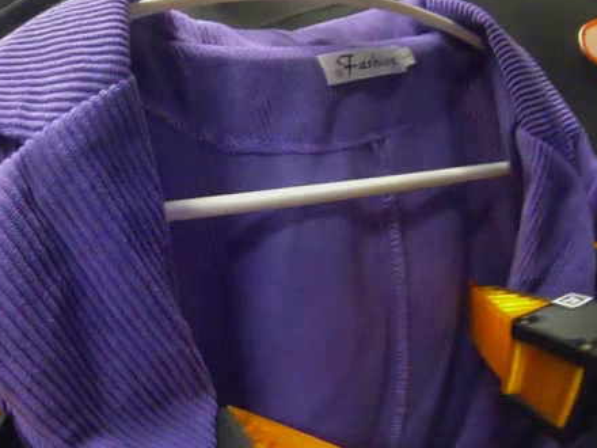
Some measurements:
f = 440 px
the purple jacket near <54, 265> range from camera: 96 millimeters
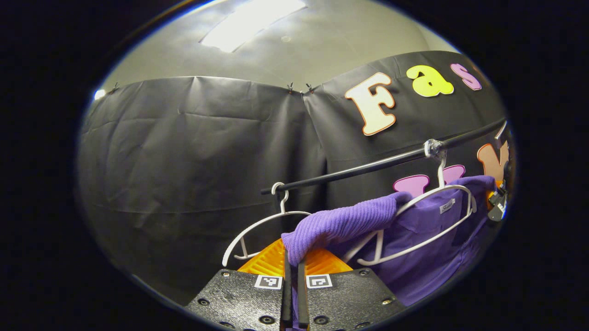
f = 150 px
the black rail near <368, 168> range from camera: 225 millimeters
